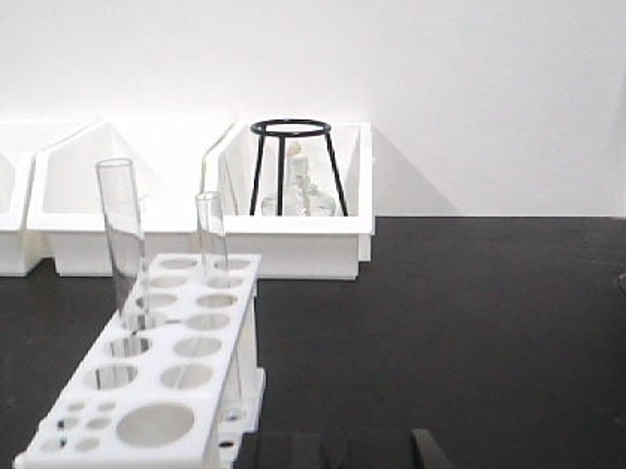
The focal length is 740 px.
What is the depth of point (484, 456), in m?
0.441
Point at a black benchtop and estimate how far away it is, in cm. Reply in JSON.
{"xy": [489, 333], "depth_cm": 59.3}
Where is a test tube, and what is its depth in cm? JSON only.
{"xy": [114, 174], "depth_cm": 35.2}
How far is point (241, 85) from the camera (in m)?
0.842
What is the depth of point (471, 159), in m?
0.865
